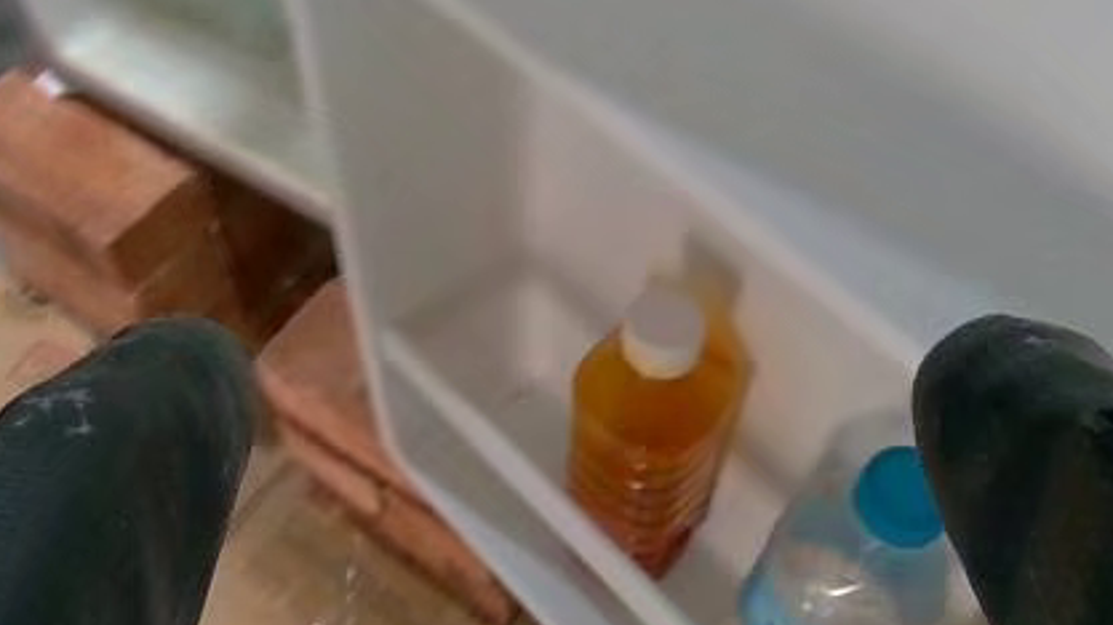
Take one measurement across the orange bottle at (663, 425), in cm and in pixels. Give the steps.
True size ≈ 7.0 cm
Opposite edges: (572, 392), (728, 449)
Size in the image = √((728 - 572)² + (449 - 392)²) = 166 px
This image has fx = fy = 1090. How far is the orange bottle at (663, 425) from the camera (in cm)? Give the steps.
Depth = focal length × true size / size in the image = 1090 × 7.0 / 166 = 46.0 cm
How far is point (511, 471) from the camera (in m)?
0.46
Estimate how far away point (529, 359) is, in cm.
57.2
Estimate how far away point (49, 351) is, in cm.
96.1
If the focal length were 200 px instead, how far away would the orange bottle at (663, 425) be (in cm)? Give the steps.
Depth = focal length × true size / size in the image = 200 × 7.0 / 166 = 8.4 cm
